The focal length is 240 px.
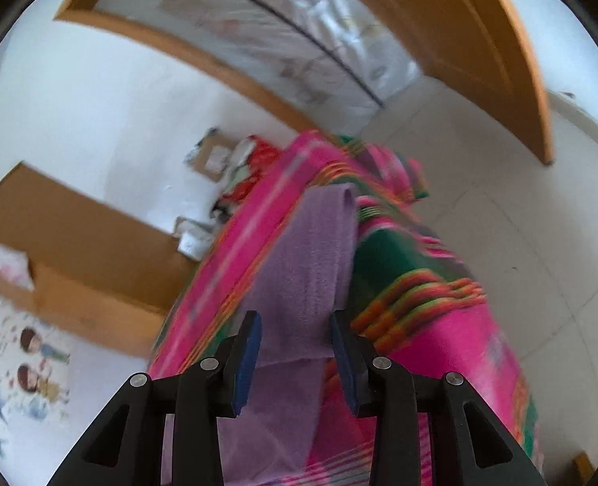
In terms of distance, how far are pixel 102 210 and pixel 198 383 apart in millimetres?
1558

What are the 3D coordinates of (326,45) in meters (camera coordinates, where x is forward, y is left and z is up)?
(1.032, -0.154, 1.116)

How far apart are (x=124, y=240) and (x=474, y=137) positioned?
1.81m

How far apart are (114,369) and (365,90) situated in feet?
8.33

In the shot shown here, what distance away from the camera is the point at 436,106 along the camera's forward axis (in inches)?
39.01

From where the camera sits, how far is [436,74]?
3.119 feet

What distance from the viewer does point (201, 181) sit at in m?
1.21

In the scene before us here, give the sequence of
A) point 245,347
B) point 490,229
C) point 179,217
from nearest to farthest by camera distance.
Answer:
point 245,347, point 490,229, point 179,217

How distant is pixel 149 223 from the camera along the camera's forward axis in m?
1.32

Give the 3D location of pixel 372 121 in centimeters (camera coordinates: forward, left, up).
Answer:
(136.2, -46.2, 77.5)

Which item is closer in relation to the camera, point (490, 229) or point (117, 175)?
point (490, 229)

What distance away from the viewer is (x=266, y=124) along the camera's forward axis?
1.05 m

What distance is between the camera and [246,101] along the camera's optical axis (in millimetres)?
963

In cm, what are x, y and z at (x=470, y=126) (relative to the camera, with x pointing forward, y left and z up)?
(79.5, -76.4, 53.3)

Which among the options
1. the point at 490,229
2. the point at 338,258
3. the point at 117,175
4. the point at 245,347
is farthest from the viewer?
the point at 117,175

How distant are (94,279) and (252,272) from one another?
1.13 metres

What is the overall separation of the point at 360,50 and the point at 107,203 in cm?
177.6

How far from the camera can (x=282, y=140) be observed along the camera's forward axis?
112.0 cm

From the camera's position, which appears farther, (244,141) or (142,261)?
(142,261)

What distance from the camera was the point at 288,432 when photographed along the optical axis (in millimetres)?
113

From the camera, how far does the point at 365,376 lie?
0.231 ft

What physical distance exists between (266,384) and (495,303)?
0.73 meters
